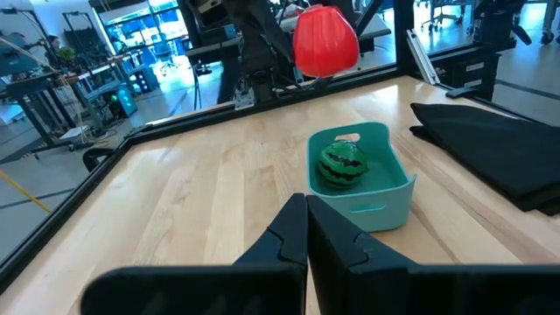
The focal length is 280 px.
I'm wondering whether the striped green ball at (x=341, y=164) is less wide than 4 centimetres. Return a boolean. false
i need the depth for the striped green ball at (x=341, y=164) about 34 centimetres
